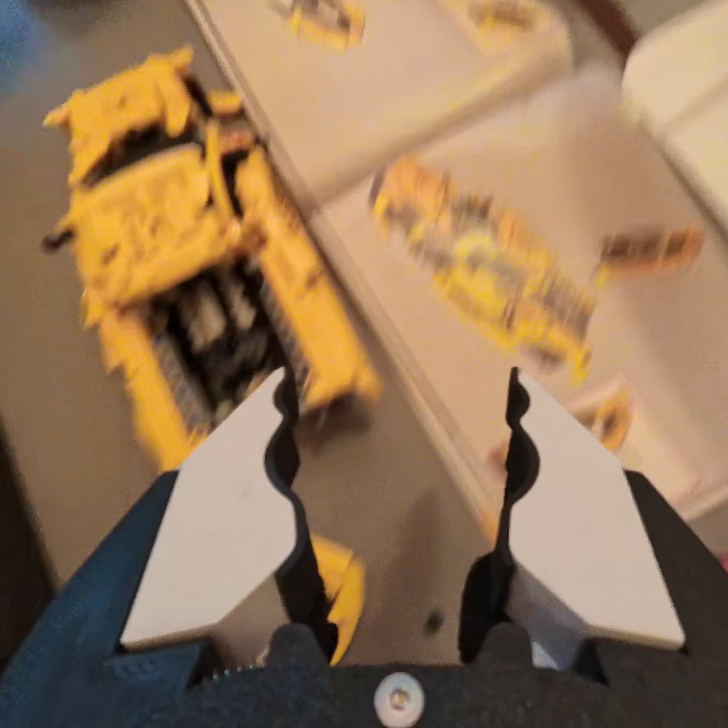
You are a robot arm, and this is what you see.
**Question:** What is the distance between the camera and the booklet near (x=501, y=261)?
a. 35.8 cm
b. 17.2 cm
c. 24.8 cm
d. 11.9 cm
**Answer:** c

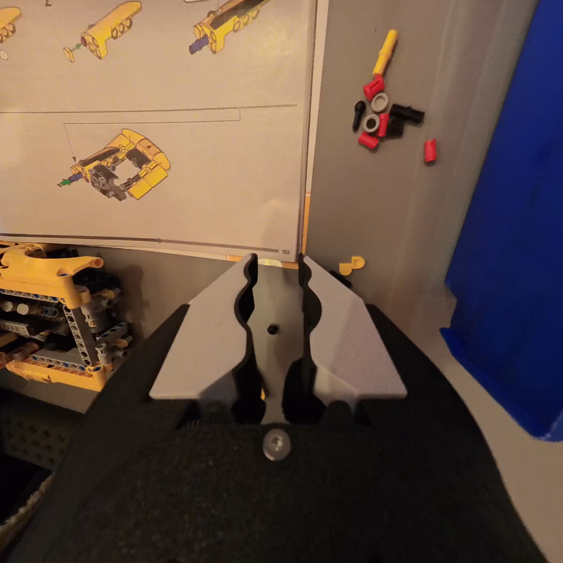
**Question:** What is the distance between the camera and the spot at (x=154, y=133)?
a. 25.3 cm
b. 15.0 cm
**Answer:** b

